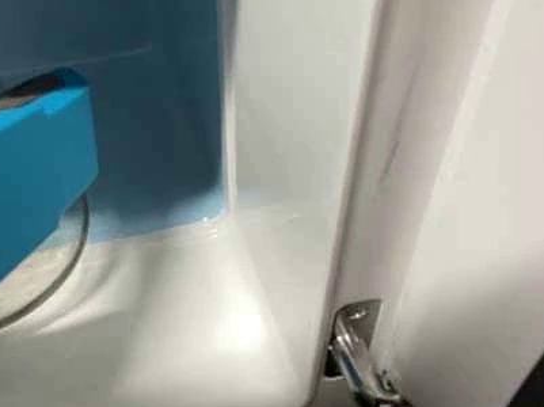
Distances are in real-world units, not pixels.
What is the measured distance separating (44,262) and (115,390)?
0.06 metres

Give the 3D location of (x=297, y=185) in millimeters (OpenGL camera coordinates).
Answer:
(6, 4, -140)

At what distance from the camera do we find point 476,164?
0.10 metres

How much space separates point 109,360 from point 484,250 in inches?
5.07

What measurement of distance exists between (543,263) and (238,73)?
101mm

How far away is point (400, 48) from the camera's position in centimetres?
9.6

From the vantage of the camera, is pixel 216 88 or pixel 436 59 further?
pixel 216 88

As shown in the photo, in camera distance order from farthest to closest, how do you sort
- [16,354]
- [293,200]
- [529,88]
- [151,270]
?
[151,270], [16,354], [293,200], [529,88]

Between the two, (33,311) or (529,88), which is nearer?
(529,88)

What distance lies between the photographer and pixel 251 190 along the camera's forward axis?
186mm

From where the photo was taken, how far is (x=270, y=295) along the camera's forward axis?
0.18 metres

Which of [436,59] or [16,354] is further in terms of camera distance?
[16,354]

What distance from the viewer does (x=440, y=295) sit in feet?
0.40

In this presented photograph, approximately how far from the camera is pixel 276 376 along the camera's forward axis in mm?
184

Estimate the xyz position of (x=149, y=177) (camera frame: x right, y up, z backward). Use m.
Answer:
(-0.052, 0.011, -0.246)

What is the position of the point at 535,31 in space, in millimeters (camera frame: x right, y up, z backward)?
(34, 23, -82)

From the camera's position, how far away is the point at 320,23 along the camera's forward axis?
0.351 ft

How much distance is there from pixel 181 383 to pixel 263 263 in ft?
0.15

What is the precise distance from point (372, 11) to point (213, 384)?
0.430ft

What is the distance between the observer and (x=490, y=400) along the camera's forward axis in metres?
0.12

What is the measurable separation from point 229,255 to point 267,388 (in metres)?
0.05

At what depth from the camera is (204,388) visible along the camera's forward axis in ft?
0.60

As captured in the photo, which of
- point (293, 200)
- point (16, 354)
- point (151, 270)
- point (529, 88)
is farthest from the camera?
point (151, 270)
